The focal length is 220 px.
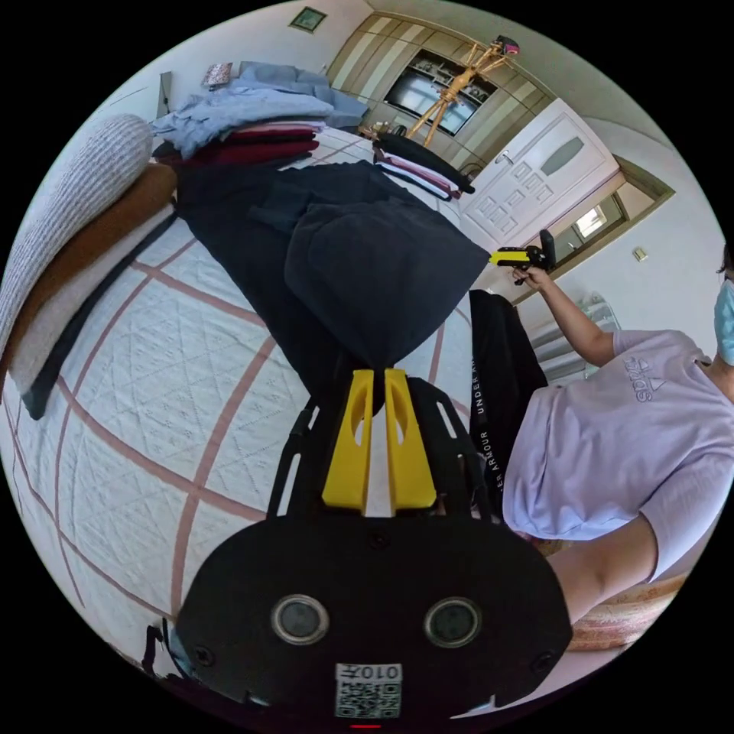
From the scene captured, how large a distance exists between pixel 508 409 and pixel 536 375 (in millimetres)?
212

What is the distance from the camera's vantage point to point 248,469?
163 millimetres

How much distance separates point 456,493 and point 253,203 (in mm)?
413

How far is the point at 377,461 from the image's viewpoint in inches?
8.25

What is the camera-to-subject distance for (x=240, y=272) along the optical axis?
0.21m

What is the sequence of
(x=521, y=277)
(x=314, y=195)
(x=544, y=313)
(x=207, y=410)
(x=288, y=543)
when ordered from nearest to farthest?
(x=288, y=543), (x=207, y=410), (x=314, y=195), (x=521, y=277), (x=544, y=313)

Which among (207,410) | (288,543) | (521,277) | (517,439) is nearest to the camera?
(288,543)

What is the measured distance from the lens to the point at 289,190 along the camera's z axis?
260mm

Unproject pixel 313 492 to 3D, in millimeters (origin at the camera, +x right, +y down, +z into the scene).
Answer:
(-18, 38, 63)

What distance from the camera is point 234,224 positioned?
8.69 inches

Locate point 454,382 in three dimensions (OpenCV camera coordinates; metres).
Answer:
(0.128, 0.012, 0.305)

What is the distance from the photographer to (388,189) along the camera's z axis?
1.374ft

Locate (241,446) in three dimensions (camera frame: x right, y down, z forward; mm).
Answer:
(-115, 65, 167)

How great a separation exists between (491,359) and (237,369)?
0.49 meters

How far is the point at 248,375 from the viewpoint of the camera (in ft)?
0.62

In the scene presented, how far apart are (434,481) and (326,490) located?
3.7cm

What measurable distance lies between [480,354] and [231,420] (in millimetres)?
495

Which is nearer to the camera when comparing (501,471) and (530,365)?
(501,471)

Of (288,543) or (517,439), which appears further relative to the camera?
(517,439)

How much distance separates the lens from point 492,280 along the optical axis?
6.284 feet

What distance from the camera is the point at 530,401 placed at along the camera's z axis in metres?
0.41

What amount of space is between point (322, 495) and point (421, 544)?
0.112 ft
